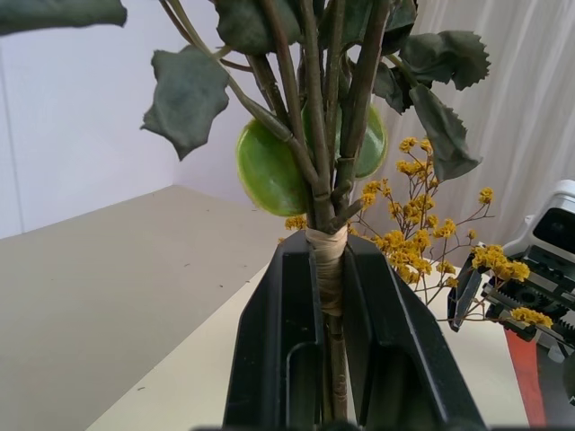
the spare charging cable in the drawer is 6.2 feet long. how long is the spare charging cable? 6.2 feet
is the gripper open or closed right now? closed around the bundled stems
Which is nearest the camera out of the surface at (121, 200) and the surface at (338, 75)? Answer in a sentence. Between the surface at (338, 75) and the surface at (121, 200), the nearer to the camera turns out to be the surface at (338, 75).
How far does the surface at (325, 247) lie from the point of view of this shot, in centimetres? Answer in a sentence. Seen from the camera, the surface at (325, 247) lies at a depth of 8.9cm.
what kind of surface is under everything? a pale, cream-coloured tabletop
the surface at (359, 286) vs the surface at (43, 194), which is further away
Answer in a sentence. Checking the surface at (359, 286) against the surface at (43, 194), the farther from the camera turns out to be the surface at (43, 194).
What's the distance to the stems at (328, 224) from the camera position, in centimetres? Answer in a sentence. Judging by eye, the stems at (328, 224) are 8.7cm from the camera.
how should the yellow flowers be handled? hold them gently by the stems so the little blooms don't get crushed or snapped off.
